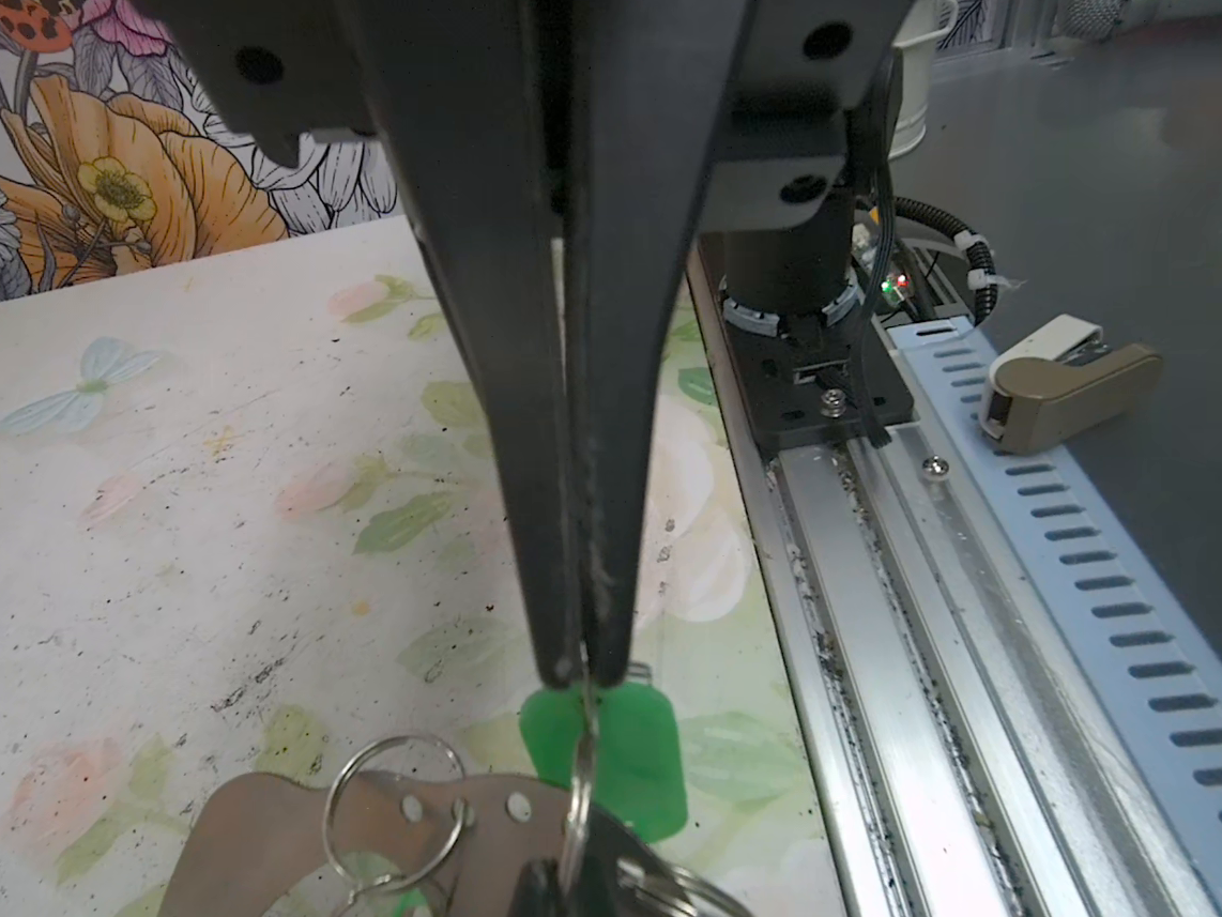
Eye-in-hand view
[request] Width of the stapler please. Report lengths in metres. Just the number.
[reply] 0.044
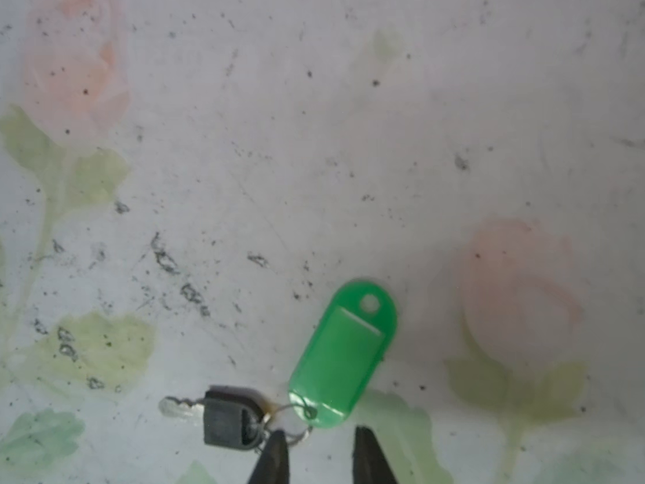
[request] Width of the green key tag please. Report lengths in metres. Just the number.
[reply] 0.022
